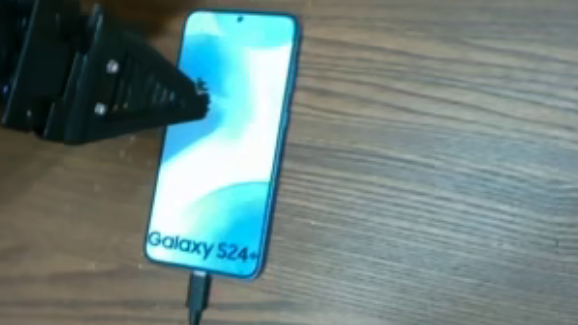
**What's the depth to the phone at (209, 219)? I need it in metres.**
0.373 metres or so.

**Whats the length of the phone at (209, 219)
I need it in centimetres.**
That's around 15.8 centimetres.

